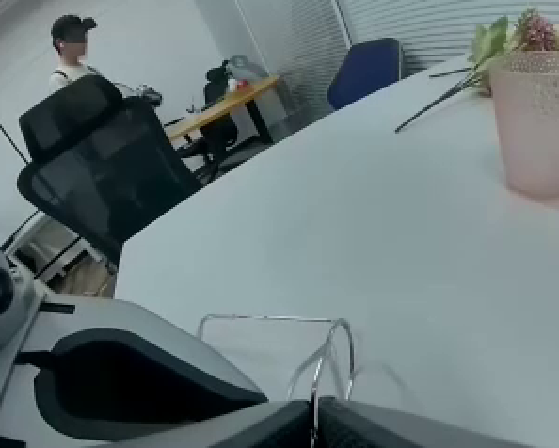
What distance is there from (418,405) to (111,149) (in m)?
1.052

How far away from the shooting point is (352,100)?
1031 millimetres

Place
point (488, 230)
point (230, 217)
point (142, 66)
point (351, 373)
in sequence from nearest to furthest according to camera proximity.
point (351, 373), point (488, 230), point (230, 217), point (142, 66)

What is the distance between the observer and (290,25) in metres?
1.390

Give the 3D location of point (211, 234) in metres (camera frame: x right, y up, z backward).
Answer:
(-0.083, -0.012, -0.349)

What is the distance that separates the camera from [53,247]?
268.2 cm

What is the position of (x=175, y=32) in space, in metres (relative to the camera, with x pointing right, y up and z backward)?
(-0.960, 1.743, -2.365)

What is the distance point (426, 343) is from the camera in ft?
0.431

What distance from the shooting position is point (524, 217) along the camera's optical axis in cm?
16.1

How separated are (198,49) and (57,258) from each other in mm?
2522

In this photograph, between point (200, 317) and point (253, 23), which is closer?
point (200, 317)

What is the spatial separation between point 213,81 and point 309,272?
8.698 ft

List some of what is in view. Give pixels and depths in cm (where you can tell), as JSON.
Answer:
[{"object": "glasses", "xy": [349, 343]}, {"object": "pink cup", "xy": [544, 123], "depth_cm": 13.1}]

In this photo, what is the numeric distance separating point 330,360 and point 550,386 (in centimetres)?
11.6

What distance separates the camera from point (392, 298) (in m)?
0.165

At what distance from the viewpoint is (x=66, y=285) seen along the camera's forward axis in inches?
105.72

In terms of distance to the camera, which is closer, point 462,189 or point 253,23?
point 462,189

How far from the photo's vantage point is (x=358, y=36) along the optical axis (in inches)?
40.33
